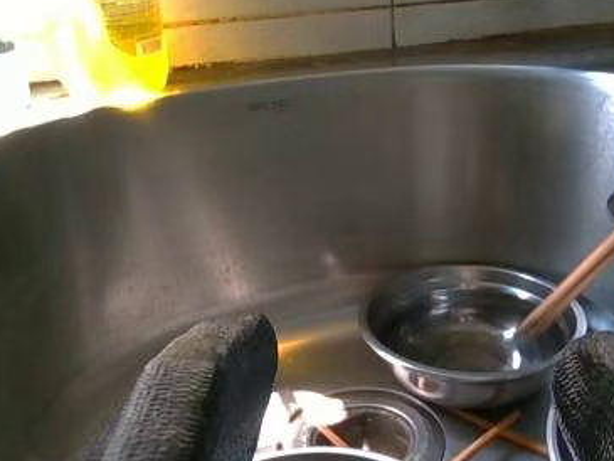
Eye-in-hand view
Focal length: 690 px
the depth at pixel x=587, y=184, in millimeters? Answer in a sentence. The distance between the lens and pixel x=587, y=184 is 484 millimeters.
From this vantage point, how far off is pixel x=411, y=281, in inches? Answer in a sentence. Pixel x=411, y=281 is at a depth of 21.2 inches.
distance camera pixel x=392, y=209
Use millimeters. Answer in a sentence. From the lens, pixel x=392, y=209 is about 549 millimeters away.
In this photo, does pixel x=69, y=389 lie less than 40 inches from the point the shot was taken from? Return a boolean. True
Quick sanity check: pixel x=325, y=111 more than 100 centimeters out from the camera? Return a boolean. False
